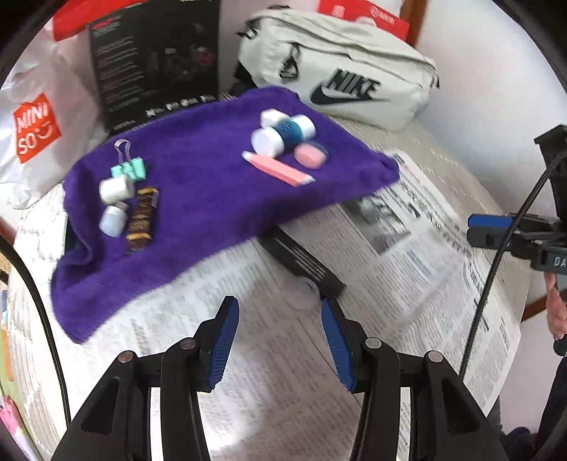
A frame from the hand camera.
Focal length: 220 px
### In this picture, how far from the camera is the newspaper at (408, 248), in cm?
19.6

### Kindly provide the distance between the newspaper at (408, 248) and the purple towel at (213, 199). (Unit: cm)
20.1

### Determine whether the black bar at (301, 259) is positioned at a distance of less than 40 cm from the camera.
yes

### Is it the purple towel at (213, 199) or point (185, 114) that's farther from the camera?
point (185, 114)

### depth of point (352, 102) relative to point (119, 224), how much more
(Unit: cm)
13.5

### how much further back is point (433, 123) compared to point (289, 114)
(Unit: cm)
11.6

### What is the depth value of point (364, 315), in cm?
15.7

